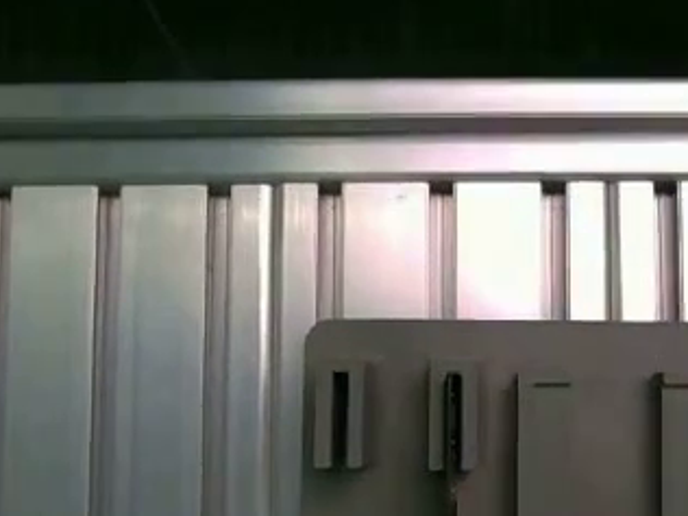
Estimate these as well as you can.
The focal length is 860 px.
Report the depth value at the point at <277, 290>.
About 31.0 cm
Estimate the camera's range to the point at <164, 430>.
About 30.6 cm
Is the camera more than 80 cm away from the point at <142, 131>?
No
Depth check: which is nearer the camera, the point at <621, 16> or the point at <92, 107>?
The point at <92, 107>
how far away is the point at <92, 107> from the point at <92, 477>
About 13.1 cm
